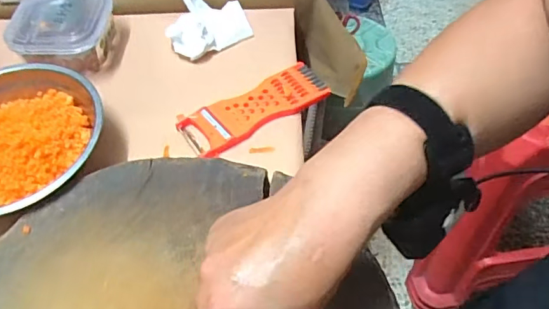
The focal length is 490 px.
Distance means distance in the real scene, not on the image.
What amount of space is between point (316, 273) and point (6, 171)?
0.328 m

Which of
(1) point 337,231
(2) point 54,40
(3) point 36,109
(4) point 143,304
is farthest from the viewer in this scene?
(2) point 54,40

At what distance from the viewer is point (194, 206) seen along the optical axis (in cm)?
41.9

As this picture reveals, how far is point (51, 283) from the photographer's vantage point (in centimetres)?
38.2

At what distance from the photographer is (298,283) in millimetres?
255

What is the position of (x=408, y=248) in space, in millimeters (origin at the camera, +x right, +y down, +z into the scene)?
(89, 62, 327)

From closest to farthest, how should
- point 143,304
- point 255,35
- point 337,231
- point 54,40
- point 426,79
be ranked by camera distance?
point 337,231 < point 426,79 < point 143,304 < point 54,40 < point 255,35

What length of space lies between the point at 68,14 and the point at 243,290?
0.447 meters

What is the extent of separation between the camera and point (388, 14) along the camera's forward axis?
1.854m

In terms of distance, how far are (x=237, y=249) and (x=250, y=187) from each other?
166 mm

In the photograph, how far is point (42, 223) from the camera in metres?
0.411

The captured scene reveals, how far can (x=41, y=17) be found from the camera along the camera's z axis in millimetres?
557

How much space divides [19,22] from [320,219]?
0.471 meters

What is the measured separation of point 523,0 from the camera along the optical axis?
31.1cm

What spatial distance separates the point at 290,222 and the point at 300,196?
16 mm

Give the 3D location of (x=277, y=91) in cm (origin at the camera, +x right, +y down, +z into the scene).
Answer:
(0.3, -7.0, 54.6)

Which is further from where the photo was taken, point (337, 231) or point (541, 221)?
point (541, 221)

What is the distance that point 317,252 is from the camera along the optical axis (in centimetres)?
25.9

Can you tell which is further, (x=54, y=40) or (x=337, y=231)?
(x=54, y=40)

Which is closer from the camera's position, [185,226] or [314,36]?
[185,226]

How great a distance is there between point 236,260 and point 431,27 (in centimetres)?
172.3

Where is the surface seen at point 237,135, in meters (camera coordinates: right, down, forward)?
(-0.039, -0.020, 0.510)

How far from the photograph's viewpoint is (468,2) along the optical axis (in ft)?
6.105
